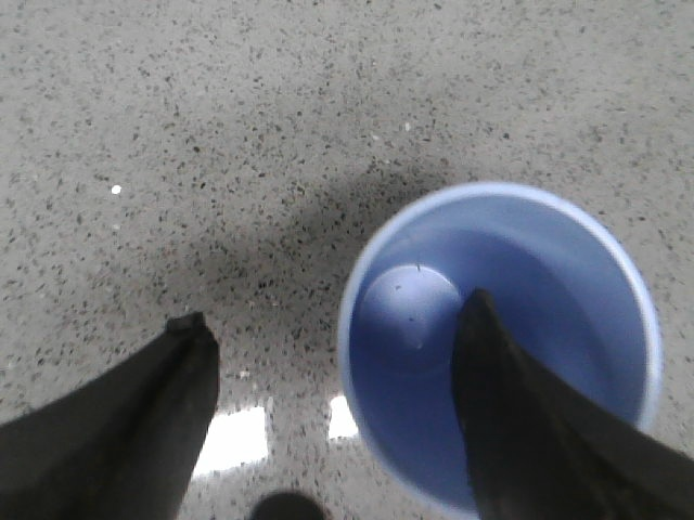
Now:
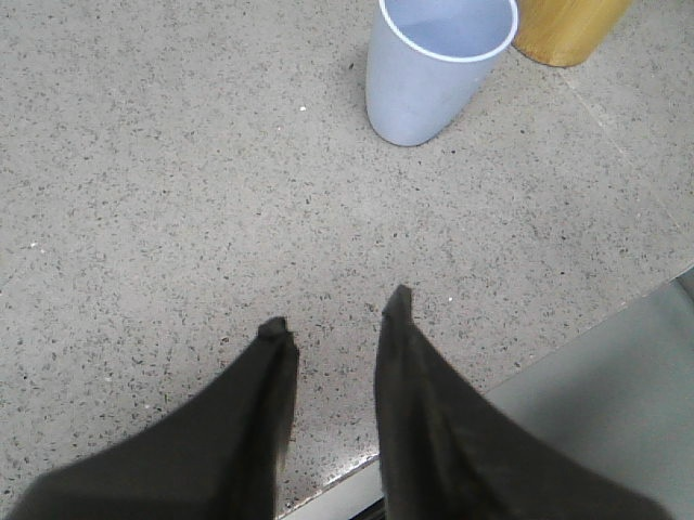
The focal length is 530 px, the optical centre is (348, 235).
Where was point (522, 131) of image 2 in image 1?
out of view
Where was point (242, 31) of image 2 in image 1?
[575, 61]
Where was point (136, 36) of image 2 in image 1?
[417, 45]
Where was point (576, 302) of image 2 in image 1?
out of view
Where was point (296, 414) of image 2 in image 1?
out of view
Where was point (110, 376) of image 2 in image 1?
out of view
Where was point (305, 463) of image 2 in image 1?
out of view
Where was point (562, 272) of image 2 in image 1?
out of view
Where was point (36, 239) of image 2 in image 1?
[247, 364]
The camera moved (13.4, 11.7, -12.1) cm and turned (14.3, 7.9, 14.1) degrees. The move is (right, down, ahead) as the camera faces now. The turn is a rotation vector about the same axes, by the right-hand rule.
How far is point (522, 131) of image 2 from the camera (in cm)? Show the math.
In image 1: out of view, so can't triangulate
Depth by eye ~ 39.8 cm
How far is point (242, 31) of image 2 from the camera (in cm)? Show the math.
In image 1: (575, 61)
Lens distortion: small
Corrected for the turn = (575, 61) rotated by (-14.3, -7.9, -14.1) degrees = (455, 166)
Shift in x = 455 - 242 = 213 px
Pixels from centre = 455 - 348 = 107 px
Depth = (focal length * move right - pixels from centre * move ahead) / shift = (530 * 13.4 - 107 * (-12.1)) / 213 = (7102 - (-1294.7)) / 213 = 8396.7 / 213 = 39.4 cm
